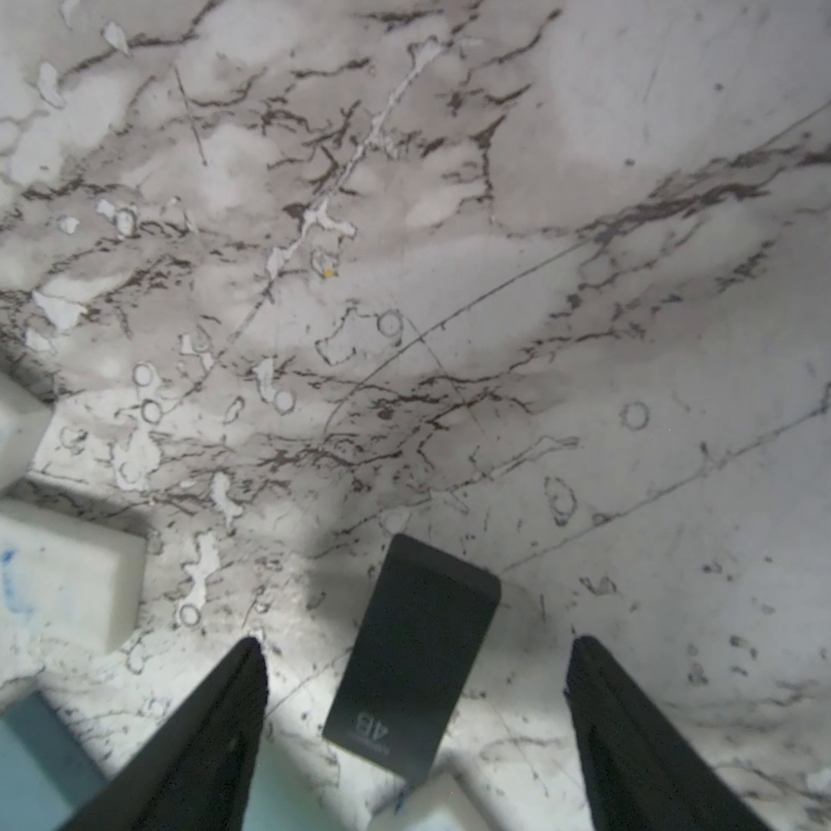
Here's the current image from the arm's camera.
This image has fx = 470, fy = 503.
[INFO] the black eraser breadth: 25 millimetres
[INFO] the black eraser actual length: 46 millimetres
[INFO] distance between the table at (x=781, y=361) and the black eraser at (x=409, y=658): 94 millimetres
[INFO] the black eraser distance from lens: 100 millimetres
